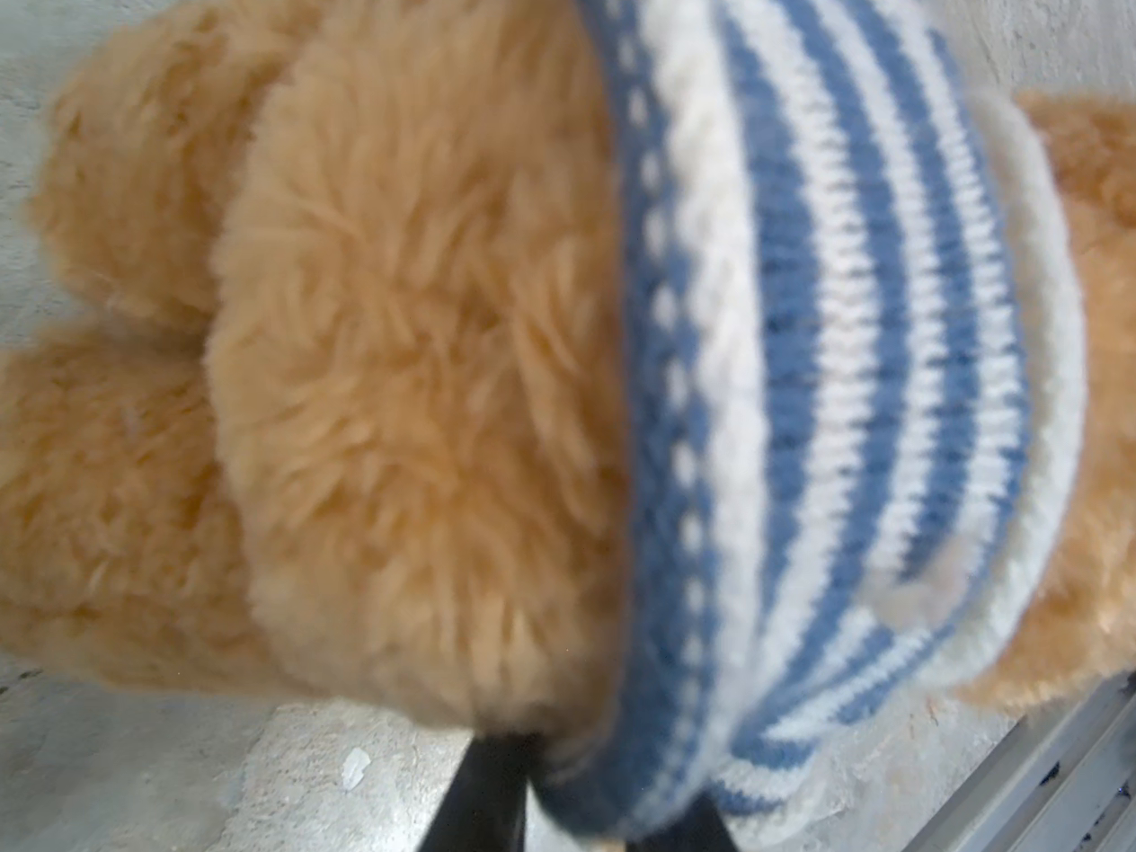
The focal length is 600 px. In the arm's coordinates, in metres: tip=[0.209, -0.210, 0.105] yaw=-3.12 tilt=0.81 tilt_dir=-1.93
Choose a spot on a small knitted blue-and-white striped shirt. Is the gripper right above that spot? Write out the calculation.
Small knitted blue-and-white striped shirt: pixel (856, 299)
Where the gripper would land: (446, 629)
Offset right in the image ≈ 0.004 m
Offset up in the image ≈ 0.044 m
Image right, in the arm's axes = (cos(yaw), sin(yaw)) = (cos(-3.12), sin(-3.12)) = (-1.000, -0.022)
Image up, in the arm's axes = (-sin(yaw), cos(yaw)) = (0.022, -1.000)
Move = offset right * image right + offset up * image up = 0.004 * (-1.000, -0.022) + 0.044 * (0.022, -1.000) = (-0.003, -0.044) m
Target = tip + move = (0.209, -0.210) + (-0.003, -0.044) = (0.206, -0.254) m
Distance to move = sqrt((-0.003)^2 + (-0.044)^2) = 0.044 m
Lined up (within 0.02 m)? 0.044 >= 0.02, so no
